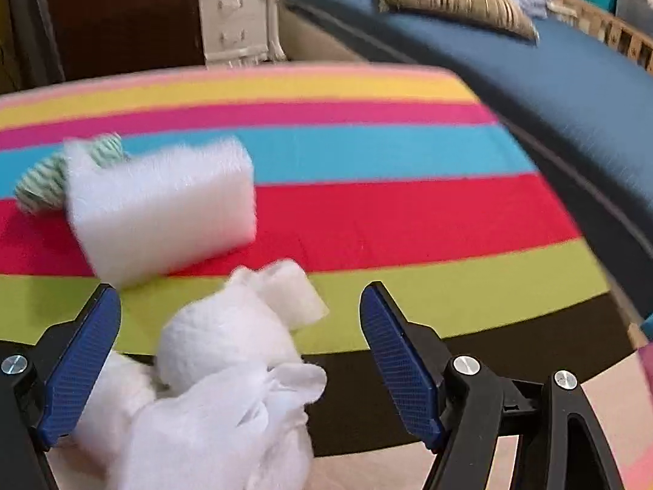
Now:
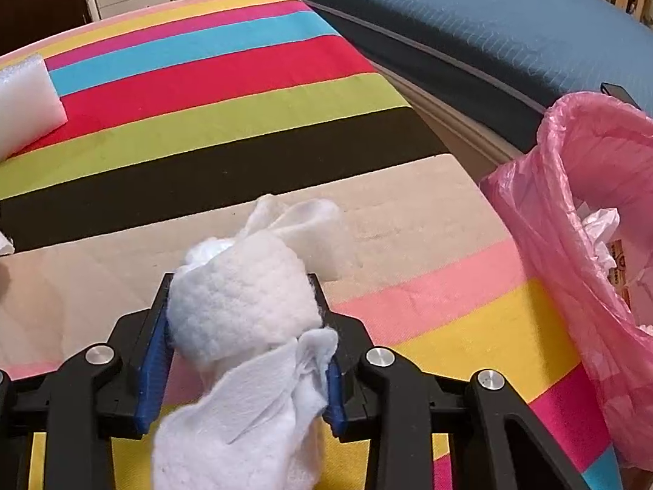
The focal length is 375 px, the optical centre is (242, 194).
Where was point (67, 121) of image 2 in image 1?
[255, 240]
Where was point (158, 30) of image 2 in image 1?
[334, 108]
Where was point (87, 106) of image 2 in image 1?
[274, 219]
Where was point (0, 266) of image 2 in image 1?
hidden
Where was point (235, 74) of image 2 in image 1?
[457, 219]
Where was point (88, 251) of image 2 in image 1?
[330, 475]
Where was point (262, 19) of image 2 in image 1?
[454, 128]
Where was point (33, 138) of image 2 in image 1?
[201, 255]
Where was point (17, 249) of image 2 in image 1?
hidden
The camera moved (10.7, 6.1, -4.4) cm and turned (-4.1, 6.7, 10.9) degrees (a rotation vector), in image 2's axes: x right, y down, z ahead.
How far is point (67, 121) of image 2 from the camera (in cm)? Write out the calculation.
Match in image 1: (255, 240)
Lens distortion: too large to triangulate
Depth ≈ 24.0 cm
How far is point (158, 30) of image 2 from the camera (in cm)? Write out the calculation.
Match in image 1: (334, 108)
Lens distortion: too large to triangulate
Depth ≈ 33.8 cm
